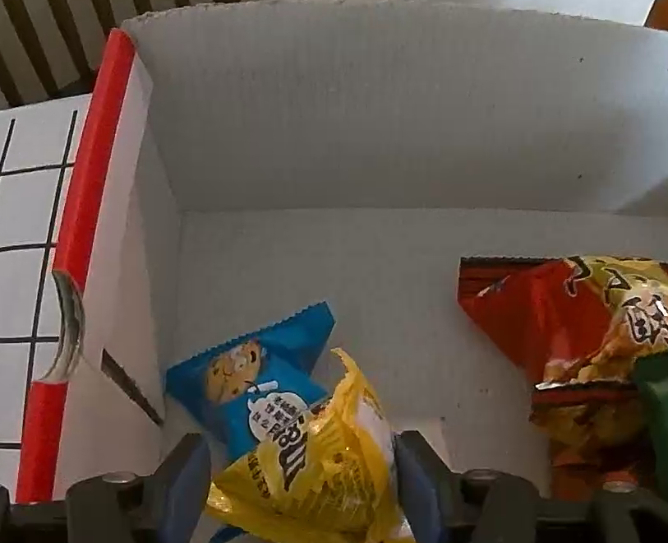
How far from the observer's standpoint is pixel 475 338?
9.77 inches

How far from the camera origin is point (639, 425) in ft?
0.559

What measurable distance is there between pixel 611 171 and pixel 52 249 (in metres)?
0.257

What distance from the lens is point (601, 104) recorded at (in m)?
0.219

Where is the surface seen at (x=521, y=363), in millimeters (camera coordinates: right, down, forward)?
(71, 34, 224)

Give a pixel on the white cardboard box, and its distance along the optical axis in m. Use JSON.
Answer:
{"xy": [392, 115], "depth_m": 0.225}

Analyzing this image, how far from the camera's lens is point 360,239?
26.7cm

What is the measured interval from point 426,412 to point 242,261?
0.099 metres

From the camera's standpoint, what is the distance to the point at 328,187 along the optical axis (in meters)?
0.260

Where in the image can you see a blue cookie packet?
(252, 387)

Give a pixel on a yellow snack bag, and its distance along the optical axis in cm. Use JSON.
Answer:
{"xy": [318, 469], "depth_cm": 13.3}

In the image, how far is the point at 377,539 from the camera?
5.34 inches

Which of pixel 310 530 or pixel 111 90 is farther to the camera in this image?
pixel 111 90

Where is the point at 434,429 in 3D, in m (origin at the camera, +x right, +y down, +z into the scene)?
(0.039, 0.060, 0.229)

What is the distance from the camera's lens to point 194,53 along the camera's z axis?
0.195 m

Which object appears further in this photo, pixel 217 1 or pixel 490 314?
pixel 217 1

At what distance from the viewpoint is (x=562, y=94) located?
0.215 meters

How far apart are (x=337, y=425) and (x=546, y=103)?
153mm

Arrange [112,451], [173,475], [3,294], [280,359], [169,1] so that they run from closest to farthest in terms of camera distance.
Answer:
[173,475], [112,451], [280,359], [3,294], [169,1]

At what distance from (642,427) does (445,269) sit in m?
0.114
